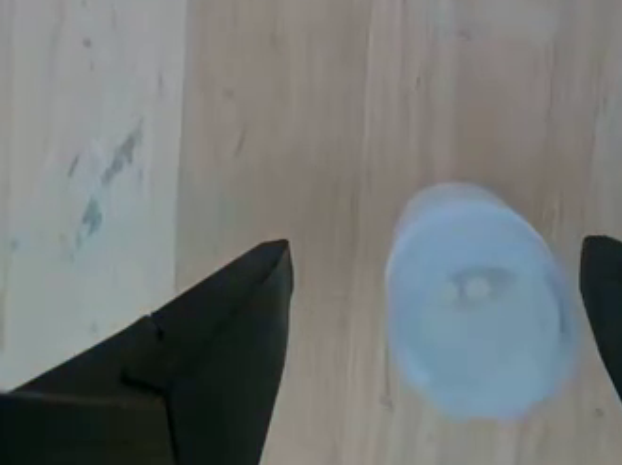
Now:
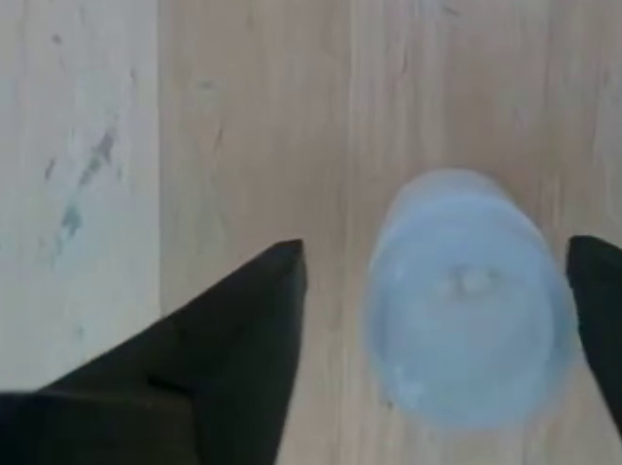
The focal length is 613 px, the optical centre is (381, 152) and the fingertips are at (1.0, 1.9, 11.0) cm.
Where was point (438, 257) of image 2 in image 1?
[450, 260]
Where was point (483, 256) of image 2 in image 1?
[492, 261]
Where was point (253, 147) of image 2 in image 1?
[272, 153]
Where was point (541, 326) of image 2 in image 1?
[547, 325]
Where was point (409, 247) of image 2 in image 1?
[423, 251]
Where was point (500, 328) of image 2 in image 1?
[511, 325]
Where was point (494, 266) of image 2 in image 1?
[503, 269]
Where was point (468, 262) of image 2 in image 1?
[478, 265]
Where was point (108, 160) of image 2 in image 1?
[130, 161]
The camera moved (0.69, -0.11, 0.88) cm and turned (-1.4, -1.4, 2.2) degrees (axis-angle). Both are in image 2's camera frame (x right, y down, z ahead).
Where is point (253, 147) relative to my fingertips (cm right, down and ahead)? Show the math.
In image 1: (272, 153)
Lens distortion: small
Without the rotation = (272, 153) rotated by (1.4, 1.4, -2.2) degrees = (287, 142)
Disparity in x = 287 - 253 = 34 px
Pixels from centre = 287 - 381 = -94 px
Depth = (focal length * move right - pixels from centre * move ahead) / disparity = (613 * 0.69 - (-94) * 0.88) / 34 = (422.97 - (-82.72)) / 34 = 505.69 / 34 = 14.9 cm
Right of the camera = (x - centre x) * depth / focal length = (253 - 381) * 14.9 / 613 = -3.1 cm
Down from the camera = (y - centre y) * depth / focal length = (147 - 152) * 14.9 / 613 = -0.1 cm
From the fingertips = (right, down, depth) - fingertips = (-3.1, -0.1, 14.9) - (1.0, 1.9, 11.0) = (-4.1, -2.0, 3.9) cm
Between the fingers? no
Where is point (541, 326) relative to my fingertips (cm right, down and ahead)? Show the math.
In image 1: (547, 325)
Lens distortion: small
Without the rotation = (547, 325) rotated by (1.4, 1.4, -2.2) degrees = (568, 303)
Disparity in x = 568 - 541 = 27 px
Pixels from centre = 568 - 381 = 187 px
Depth = (focal length * move right - pixels from centre * move ahead) / disparity = (613 * 0.69 - 187 * 0.88) / 27 = (422.97 - 164.56) / 27 = 258.41 / 27 = 9.6 cm
Right of the camera = (x - centre x) * depth / focal length = (541 - 381) * 9.6 / 613 = 2.5 cm
Down from the camera = (y - centre y) * depth / focal length = (326 - 152) * 9.6 / 613 = 2.7 cm
From the fingertips = (right, down, depth) - fingertips = (2.5, 2.7, 9.6) - (1.0, 1.9, 11.0) = (1.5, 0.8, -1.4) cm
Between the fingers? yes
